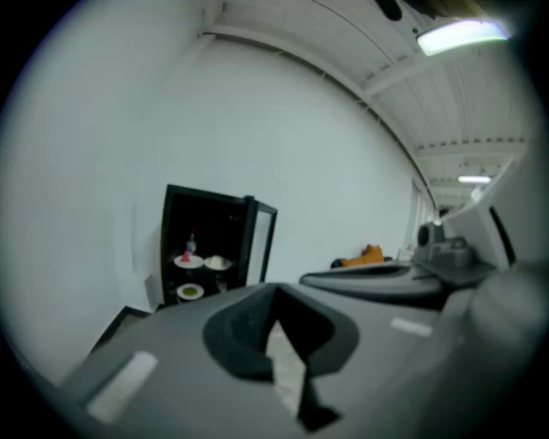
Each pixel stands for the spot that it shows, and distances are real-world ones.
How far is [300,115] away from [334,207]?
93.6 cm

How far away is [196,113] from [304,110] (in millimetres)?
949

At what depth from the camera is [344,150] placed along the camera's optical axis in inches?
46.90

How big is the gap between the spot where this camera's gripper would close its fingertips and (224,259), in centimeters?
66.0

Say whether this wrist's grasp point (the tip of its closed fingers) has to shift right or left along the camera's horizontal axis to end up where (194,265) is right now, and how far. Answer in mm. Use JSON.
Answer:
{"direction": "left", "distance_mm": 414}

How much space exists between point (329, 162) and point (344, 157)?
24.2 cm

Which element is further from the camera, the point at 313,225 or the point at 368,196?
the point at 368,196

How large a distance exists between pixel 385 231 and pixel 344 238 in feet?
3.252

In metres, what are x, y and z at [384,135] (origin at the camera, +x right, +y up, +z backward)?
(1.765, 1.358, -1.505)

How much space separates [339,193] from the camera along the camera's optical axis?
1196 millimetres

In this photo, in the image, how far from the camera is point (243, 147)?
33.57 inches

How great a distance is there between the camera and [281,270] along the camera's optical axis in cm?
105.1

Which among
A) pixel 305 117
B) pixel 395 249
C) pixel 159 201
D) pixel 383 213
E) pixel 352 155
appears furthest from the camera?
pixel 395 249

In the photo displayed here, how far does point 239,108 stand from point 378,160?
6.023 feet

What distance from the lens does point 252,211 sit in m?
0.536

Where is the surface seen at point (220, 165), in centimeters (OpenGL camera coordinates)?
(-37.6, 37.5, -81.3)

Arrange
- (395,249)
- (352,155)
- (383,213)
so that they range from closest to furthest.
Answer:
1. (352,155)
2. (383,213)
3. (395,249)

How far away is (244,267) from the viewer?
0.543 m

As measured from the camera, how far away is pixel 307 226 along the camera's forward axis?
3.605 ft

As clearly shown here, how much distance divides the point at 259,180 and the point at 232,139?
362mm

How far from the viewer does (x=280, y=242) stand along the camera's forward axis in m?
1.023

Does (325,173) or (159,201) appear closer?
(159,201)

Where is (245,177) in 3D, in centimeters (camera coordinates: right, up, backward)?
(-21.2, 30.2, -88.2)

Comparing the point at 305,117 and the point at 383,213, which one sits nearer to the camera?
the point at 305,117

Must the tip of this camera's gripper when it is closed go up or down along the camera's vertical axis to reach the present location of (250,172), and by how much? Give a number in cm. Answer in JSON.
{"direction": "up", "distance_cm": 38.9}

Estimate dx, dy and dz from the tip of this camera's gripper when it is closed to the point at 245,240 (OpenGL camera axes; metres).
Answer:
(-0.135, -0.036, -0.427)

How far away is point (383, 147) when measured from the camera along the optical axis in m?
1.483
